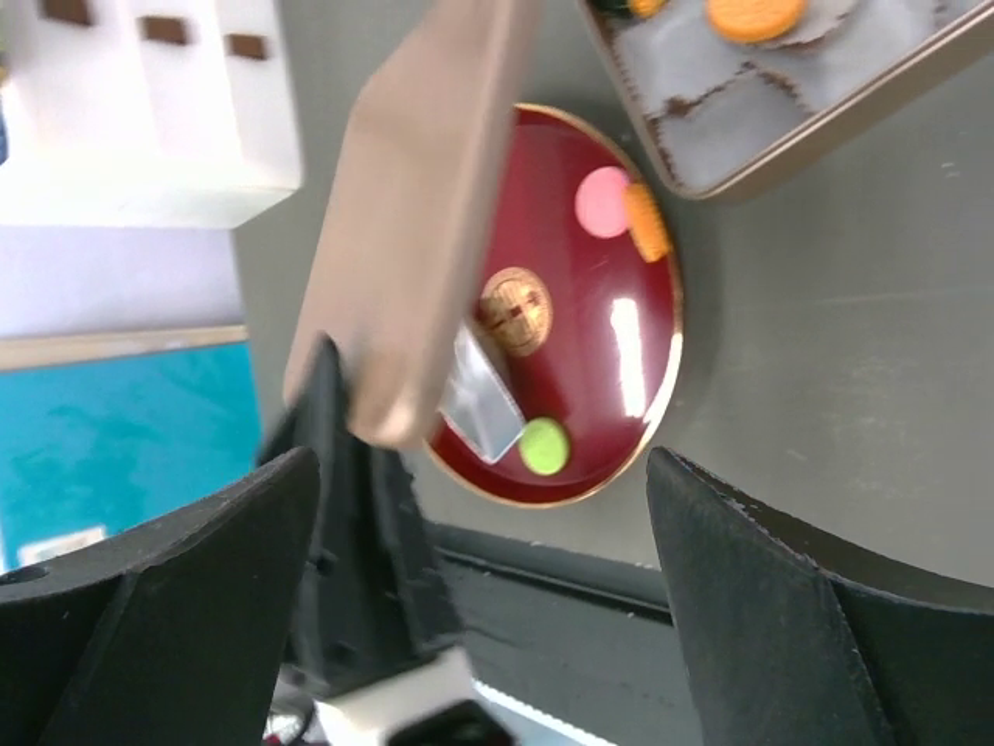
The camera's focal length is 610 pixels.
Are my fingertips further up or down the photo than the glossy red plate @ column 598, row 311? In the photo, the fingertips appear further down.
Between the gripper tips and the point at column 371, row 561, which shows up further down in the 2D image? The point at column 371, row 561 is further down in the 2D image.
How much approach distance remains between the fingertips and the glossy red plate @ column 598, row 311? Roughly 23.3 cm ahead of the tips.
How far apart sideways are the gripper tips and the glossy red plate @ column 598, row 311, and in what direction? 7.6 cm to the right, more or less.
